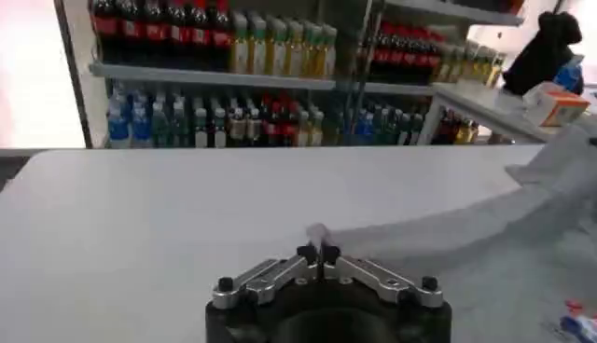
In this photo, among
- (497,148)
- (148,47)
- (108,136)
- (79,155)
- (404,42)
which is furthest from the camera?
(404,42)

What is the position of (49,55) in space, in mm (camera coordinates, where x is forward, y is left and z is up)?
(1439, 1175, 566)

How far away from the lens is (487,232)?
0.401 meters

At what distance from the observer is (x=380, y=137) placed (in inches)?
59.35

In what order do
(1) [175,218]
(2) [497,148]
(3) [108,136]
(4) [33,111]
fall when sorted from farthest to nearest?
1. (4) [33,111]
2. (3) [108,136]
3. (2) [497,148]
4. (1) [175,218]

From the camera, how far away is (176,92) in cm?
125.1

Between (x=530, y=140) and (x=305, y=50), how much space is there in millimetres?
834

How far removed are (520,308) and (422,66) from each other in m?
1.331

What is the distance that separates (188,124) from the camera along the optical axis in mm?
1200

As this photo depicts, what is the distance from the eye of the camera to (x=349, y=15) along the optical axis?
150.5cm

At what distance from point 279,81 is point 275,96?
161 millimetres

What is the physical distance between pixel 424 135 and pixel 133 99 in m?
1.229

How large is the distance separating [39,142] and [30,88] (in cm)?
29.5

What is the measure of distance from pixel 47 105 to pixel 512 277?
198.5 cm

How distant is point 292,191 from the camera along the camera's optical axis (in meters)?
0.421

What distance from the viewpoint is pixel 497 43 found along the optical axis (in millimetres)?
1652

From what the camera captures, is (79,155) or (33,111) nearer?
(79,155)

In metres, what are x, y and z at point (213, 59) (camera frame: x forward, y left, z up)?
(1.132, 0.319, 0.430)

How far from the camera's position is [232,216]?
35.6cm

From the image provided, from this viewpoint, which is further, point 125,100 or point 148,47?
point 125,100

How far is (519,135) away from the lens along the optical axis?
3.234 feet

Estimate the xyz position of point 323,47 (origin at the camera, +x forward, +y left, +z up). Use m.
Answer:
(1.228, -0.095, 0.514)

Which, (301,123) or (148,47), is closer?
(148,47)
